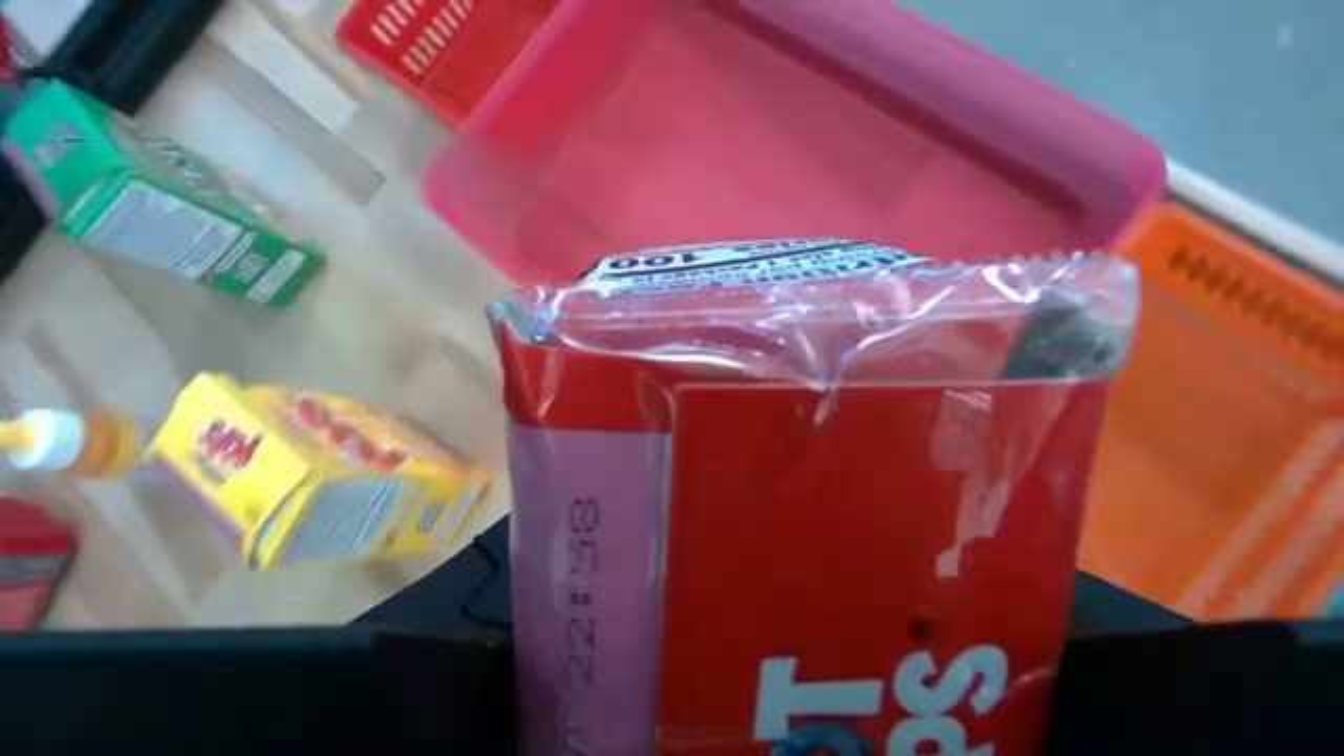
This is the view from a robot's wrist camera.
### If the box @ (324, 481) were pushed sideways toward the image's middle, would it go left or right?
right

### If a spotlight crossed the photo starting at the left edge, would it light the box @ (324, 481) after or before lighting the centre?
before

